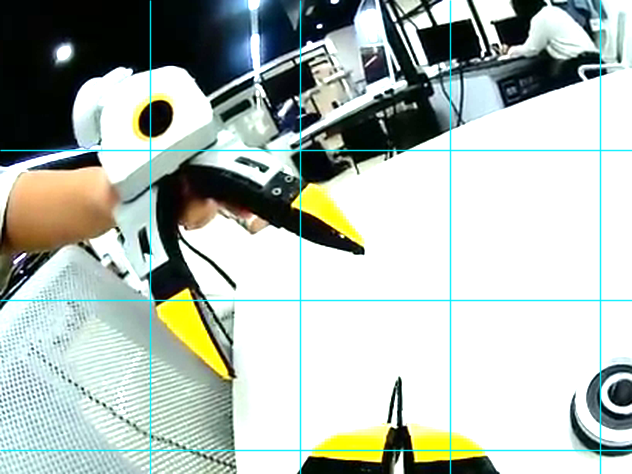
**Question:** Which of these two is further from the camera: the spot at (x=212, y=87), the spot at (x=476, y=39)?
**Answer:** spot at (x=212, y=87)

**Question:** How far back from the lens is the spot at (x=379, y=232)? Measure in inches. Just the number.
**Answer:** 13.1

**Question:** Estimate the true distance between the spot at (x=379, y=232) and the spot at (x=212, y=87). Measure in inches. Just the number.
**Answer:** 206.9

